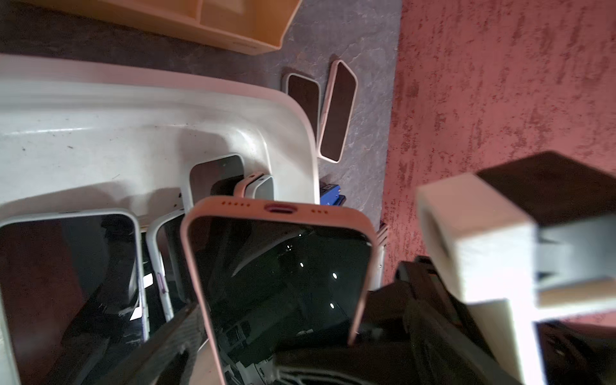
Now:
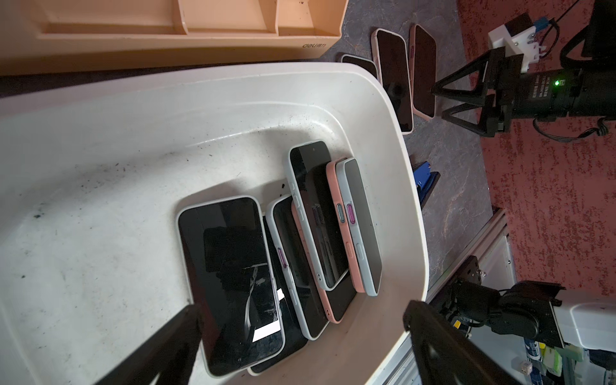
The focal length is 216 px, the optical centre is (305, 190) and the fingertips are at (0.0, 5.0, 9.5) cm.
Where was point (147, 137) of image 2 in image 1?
out of view
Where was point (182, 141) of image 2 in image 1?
[18, 123]
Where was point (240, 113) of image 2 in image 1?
[128, 104]
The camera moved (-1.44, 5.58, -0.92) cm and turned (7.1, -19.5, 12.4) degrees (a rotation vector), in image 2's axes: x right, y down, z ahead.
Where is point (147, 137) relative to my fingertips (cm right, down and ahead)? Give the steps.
In image 1: out of view, so can't triangulate
Depth ≈ 17.2 cm
Right of the camera ≈ -12.6 cm
Down from the camera ≈ -4.0 cm
Offset = (right, down, depth) - fingertips = (-12.6, -4.0, 17.2) - (0.0, 5.0, 9.5) = (-12.6, -9.0, 7.7) cm
Between the fingers? no
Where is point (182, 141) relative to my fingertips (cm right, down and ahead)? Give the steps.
In image 1: (18, 123)
Lens distortion: small
With the camera's turn undone = (18, 123) rotated by (-7.1, 19.5, -12.4) degrees = (161, 204)
Parallax in y = 204 - 141 = 63 px
Pixels from centre = 204 - 190 = 14 px
Depth = (focal length * move down - pixels from centre * move ahead) / parallax = (216 * 5.58 - 14 * (-0.92)) / 63 = (1205.28 - (-12.88)) / 63 = 1218.16 / 63 = 19.3 cm
Right of the camera ≈ -11.0 cm
Down from the camera ≈ -4.1 cm
Offset = (right, down, depth) - fingertips = (-11.0, -4.1, 19.3) - (0.0, 5.0, 9.5) = (-11.0, -9.1, 9.8) cm
Between the fingers? no
